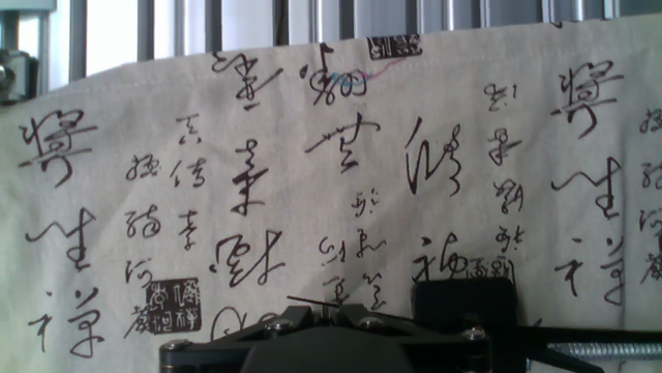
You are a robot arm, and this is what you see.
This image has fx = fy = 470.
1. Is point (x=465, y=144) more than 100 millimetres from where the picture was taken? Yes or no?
Yes
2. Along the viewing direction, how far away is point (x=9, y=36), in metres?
Looks like 0.263 metres.
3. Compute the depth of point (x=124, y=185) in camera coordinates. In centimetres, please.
I'd say 24.2 centimetres.
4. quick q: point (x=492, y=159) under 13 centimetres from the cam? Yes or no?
No
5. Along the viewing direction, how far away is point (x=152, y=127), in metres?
Point (x=152, y=127) sits about 0.243 metres away.
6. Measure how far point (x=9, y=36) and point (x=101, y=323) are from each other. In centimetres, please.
approx 16.9 centimetres
